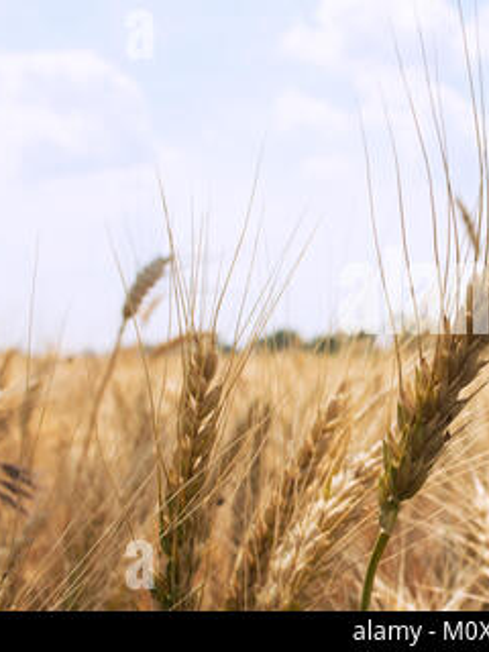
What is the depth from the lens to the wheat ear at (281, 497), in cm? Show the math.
Edge pixels: (346, 386), (229, 609)
Actual span parallel to the image plane ≈ 7.1 cm
Apparent span = √((346 - 229)² + (609 - 386)²) = 252 px
Focal length ≈ 1700 px
Depth = focal length · actual span / apparent span = 1700 · 7.1 / 252 = 47.9 cm
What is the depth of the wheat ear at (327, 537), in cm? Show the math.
Edge pixels: (381, 449), (259, 606)
Actual span parallel to the image plane ≈ 5.4 cm
Apparent span = √((381 - 259)² + (606 - 449)²) = 199 px
Depth = focal length · actual span / apparent span = 1700 · 5.4 / 199 = 46.1 cm
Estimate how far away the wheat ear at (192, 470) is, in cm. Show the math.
Edge pixels: (205, 332), (170, 608)
Actual span parallel to the image plane ≈ 7.5 cm
Apparent span = √((205 - 170)² + (608 - 332)²) = 278 px
Depth = focal length · actual span / apparent span = 1700 · 7.5 / 278 = 45.9 cm
